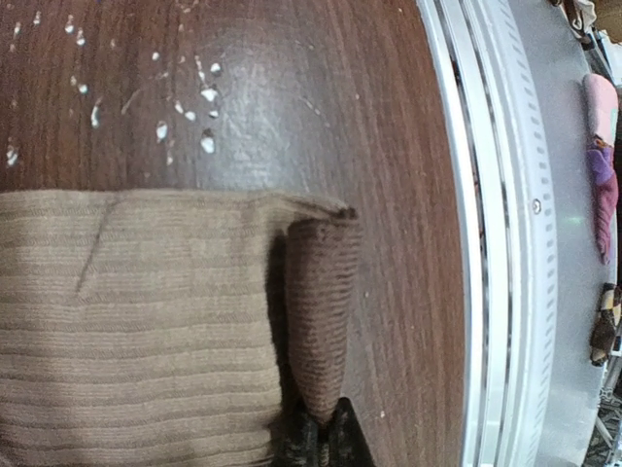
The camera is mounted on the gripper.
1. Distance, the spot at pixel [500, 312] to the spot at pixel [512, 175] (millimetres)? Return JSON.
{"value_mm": 80}
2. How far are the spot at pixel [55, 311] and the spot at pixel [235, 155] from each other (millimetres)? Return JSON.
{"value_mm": 62}
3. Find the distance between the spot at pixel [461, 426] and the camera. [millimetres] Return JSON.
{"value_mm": 147}
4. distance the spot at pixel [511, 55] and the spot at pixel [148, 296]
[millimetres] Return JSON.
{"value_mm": 252}
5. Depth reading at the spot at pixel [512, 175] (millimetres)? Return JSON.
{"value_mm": 167}
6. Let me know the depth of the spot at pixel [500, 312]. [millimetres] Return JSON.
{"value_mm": 160}
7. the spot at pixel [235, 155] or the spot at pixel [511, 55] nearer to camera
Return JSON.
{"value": "spot at pixel [235, 155]"}
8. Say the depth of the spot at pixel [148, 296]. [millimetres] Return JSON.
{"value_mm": 70}
